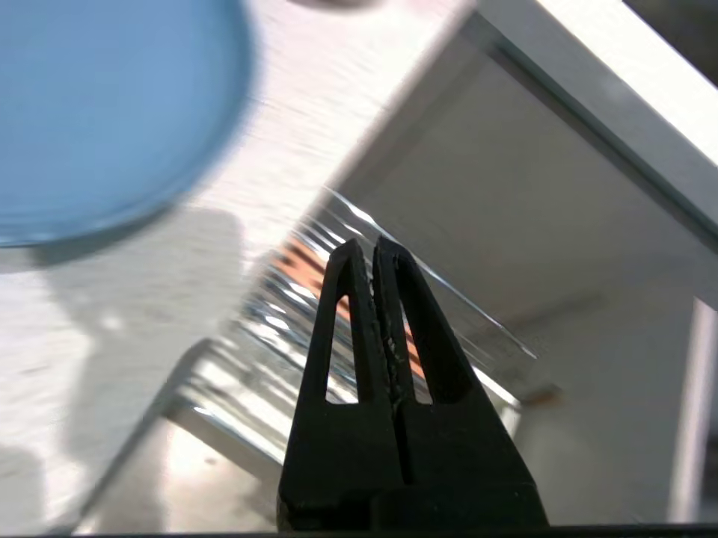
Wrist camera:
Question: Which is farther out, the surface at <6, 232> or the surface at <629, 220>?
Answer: The farther one is the surface at <629, 220>.

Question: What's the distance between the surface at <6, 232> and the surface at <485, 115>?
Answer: They're about 471mm apart.

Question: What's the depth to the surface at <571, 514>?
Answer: Its depth is about 427mm.

